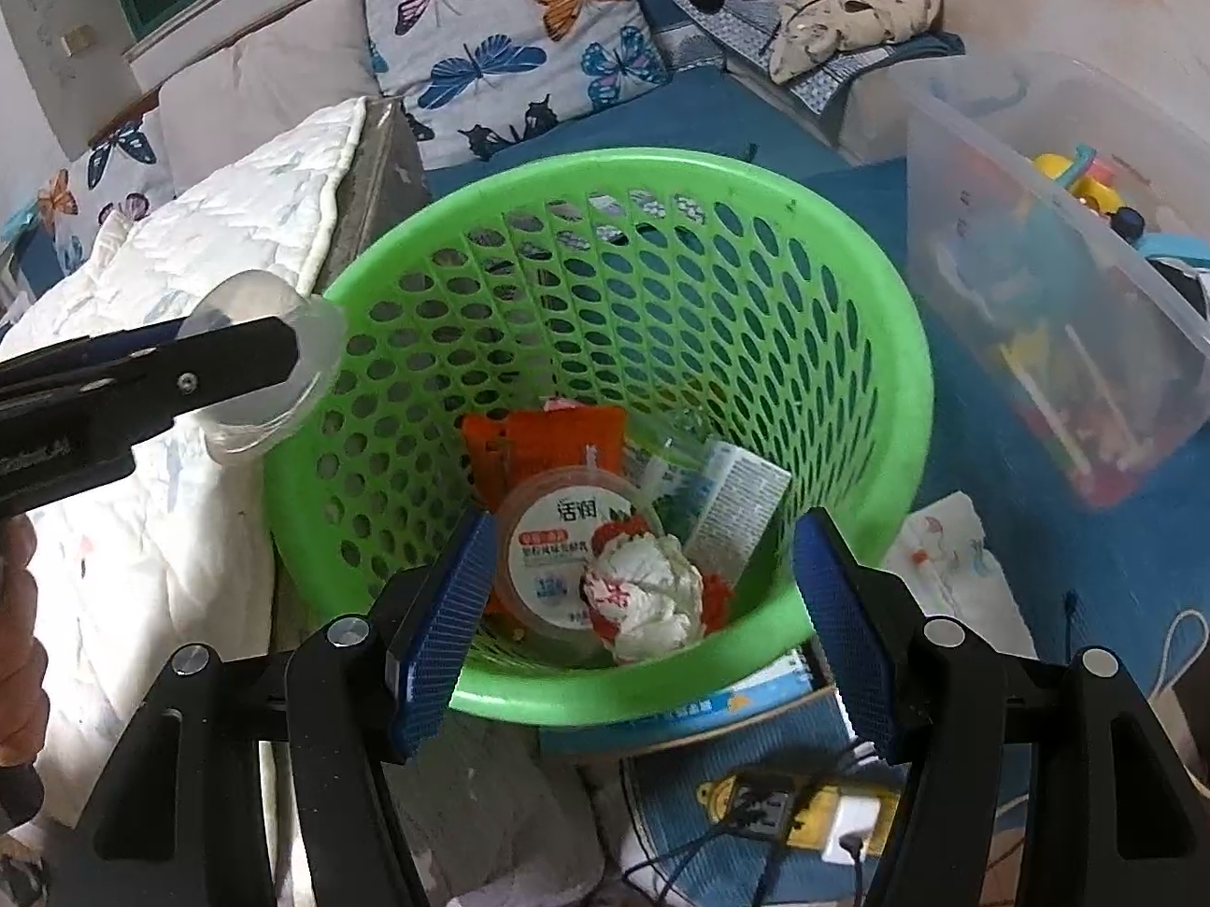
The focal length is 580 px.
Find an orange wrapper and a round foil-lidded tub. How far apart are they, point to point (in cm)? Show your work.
Orange wrapper: pixel (548, 441), depth: about 30.0 cm
Round foil-lidded tub: pixel (562, 544), depth: about 26.8 cm
Gap in the image plane: about 4.8 cm
Depth gap = 30.0 - 26.8 = 3.2 cm
Straight-line distance = sqrt(gap in the image plane^2 + depth gap^2) = sqrt(4.8^2 + 3.2^2) = 5.8 cm
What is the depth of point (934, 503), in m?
0.435
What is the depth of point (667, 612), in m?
0.235
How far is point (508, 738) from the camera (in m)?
0.271
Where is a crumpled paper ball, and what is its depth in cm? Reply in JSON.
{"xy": [646, 595], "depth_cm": 23.8}
